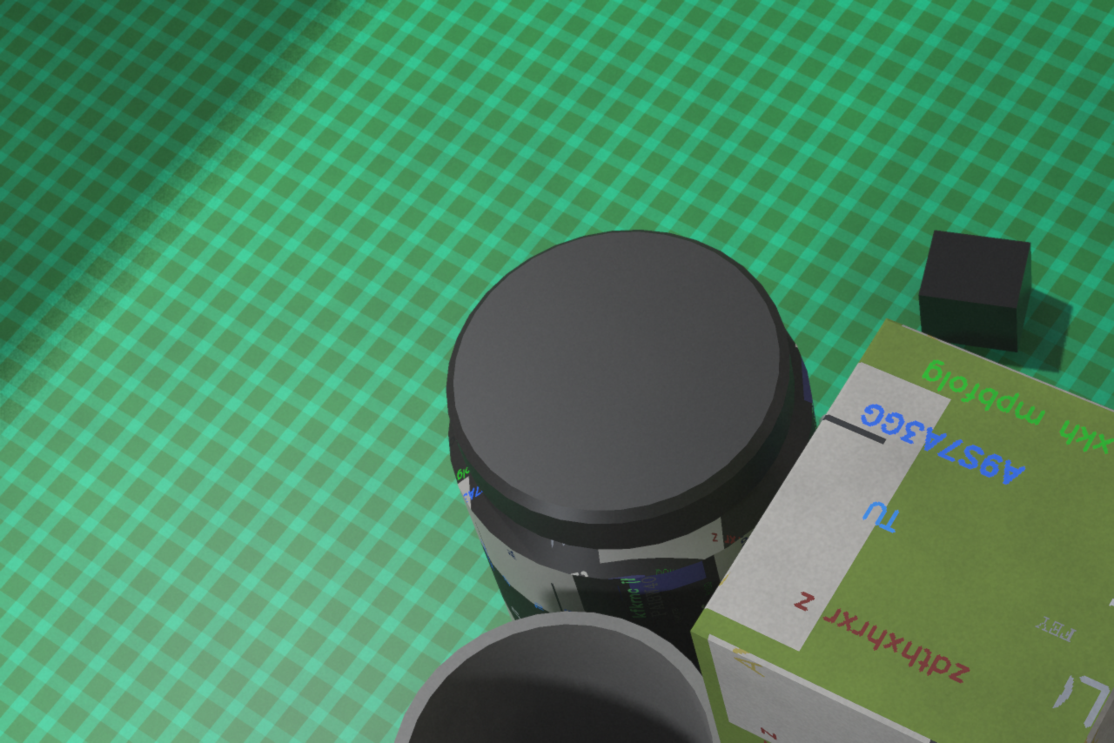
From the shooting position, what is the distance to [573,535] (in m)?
0.523

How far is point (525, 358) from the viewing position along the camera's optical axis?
1.767ft

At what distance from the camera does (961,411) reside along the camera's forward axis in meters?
0.460

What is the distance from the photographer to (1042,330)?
0.677 meters

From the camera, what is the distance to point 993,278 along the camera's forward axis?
663 mm

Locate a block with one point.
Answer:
(976,290)

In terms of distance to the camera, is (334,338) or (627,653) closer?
(627,653)

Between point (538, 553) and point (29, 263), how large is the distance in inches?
10.63

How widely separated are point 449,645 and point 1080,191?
8.41 inches

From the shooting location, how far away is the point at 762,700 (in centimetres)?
45.4

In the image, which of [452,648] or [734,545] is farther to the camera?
[452,648]

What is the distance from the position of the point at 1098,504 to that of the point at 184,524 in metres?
0.313

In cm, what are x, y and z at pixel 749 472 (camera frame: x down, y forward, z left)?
(2.1, 52.2, -4.0)

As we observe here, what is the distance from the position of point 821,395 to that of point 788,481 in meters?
0.221

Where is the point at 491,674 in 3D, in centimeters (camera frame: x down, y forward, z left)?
(6.4, 53.6, 1.4)

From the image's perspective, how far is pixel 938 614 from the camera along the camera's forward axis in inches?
17.29

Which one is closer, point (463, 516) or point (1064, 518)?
point (1064, 518)

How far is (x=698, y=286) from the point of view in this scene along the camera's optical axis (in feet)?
1.776
